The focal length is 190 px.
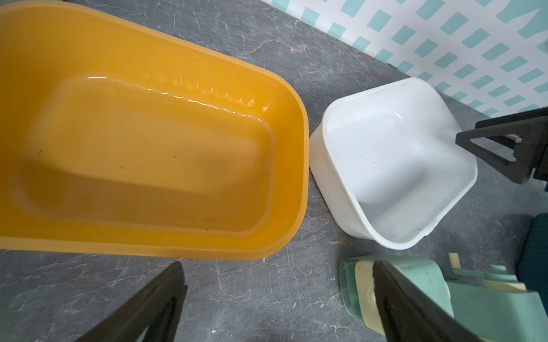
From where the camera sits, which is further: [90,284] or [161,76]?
[161,76]

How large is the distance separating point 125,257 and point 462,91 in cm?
69.5

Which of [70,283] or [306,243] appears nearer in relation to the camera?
[70,283]

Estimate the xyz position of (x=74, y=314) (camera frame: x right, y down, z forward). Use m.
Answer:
(-0.153, 0.105, 0.145)

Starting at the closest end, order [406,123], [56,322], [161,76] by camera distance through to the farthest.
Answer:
[56,322]
[161,76]
[406,123]

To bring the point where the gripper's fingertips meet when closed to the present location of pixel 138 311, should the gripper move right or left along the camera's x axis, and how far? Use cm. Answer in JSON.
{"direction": "left", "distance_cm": 5.0}

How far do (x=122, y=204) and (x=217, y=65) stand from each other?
0.486 feet

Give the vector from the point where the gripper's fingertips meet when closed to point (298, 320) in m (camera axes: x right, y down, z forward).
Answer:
(0.023, 0.098, 0.101)

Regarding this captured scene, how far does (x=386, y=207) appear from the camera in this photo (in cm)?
27.3

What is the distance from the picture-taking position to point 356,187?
0.267 metres

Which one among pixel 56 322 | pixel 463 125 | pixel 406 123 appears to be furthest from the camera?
pixel 463 125

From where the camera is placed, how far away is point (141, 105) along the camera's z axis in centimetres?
20.1

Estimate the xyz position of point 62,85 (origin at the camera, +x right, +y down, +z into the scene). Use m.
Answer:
(-0.199, -0.070, 0.177)

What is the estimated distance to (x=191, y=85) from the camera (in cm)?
20.5

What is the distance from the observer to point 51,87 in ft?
0.564

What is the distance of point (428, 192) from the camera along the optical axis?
28.0cm

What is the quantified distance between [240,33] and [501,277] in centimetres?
44.6

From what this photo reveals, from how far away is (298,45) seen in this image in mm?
317

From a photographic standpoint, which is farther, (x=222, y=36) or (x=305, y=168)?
(x=222, y=36)

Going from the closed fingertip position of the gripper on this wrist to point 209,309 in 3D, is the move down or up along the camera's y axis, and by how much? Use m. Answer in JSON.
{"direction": "down", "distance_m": 0.071}

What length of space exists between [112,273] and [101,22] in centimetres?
19.1

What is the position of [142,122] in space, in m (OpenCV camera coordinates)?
(-0.138, -0.042, 0.197)

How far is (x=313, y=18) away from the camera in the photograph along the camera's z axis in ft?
1.194

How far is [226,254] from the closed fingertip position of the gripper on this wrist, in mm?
52

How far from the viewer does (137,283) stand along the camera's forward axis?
6.39 inches

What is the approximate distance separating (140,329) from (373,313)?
18.7 cm

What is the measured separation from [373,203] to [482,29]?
0.375 m
